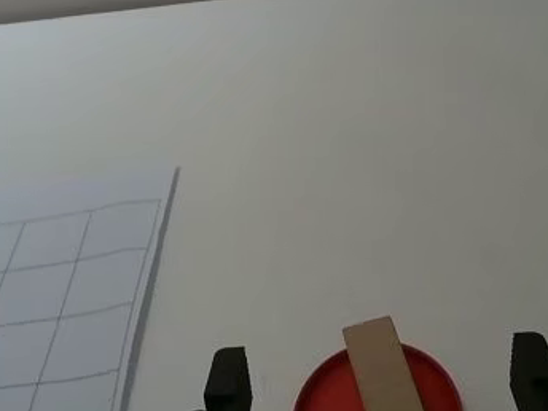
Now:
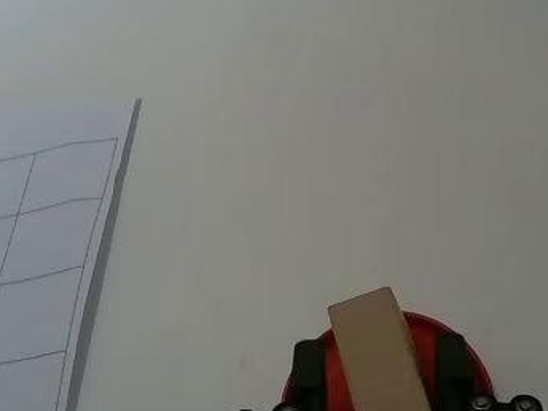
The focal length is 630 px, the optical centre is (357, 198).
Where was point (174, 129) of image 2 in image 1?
[208, 192]
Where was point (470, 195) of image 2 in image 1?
[450, 248]
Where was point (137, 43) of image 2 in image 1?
[177, 120]
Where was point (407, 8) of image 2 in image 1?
[402, 95]
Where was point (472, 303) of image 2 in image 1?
[449, 335]
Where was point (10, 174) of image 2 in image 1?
[70, 227]
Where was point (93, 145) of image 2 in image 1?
[140, 204]
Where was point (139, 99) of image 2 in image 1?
[178, 167]
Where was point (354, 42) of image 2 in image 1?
[358, 122]
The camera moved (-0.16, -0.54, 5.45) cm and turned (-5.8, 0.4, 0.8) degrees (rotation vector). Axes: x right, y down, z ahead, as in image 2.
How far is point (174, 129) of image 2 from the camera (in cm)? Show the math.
Match in image 1: (208, 192)
Lens distortion: small
With the camera's turn undone = (208, 192) rotated by (5.8, -0.4, -0.8) degrees = (202, 130)
Shift in x = 202 − 174 = 28 px
Pixels from centre = 202 − 357 = -155 px
Depth = (focal length × move right − pixels from centre × move ahead) / shift = (630 × (-0.16) − (-155) × 5.45) / 28 = (-100.8 − (-844.75)) / 28 = 743.95 / 28 = 26.6 cm
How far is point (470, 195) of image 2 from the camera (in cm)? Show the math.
Match in image 1: (450, 248)
Lens distortion: small
With the camera's turn undone = (450, 248) rotated by (5.8, -0.4, -0.8) degrees = (445, 183)
Shift in x = 445 − 470 = -25 px
Pixels from centre = 445 − 357 = 88 px
Depth = (focal length × move right − pixels from centre × move ahead) / shift = (630 × (-0.16) − 88 × 5.45) / (-25) = (-100.8 − 479.6) / (-25) = -580.4 / (-25) = 23.2 cm
